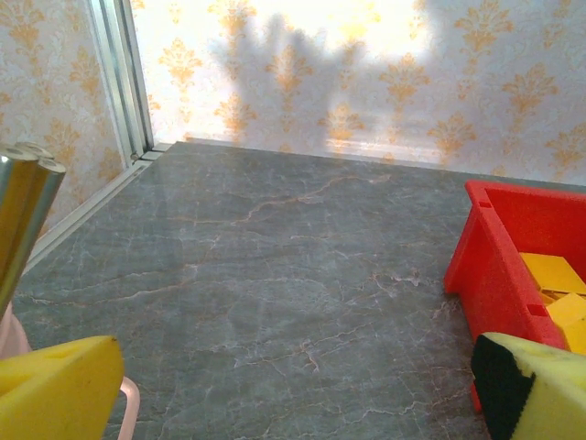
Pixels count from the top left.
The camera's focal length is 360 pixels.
The camera sees pixel x=33, y=104 at a depth of 35.2 centimeters.
Checking pixel x=49, y=342 against pixel x=249, y=203, the farther from the camera turns out to be pixel x=249, y=203.
In this image, the depth of pixel x=240, y=397 is roughly 20.0 centimeters.
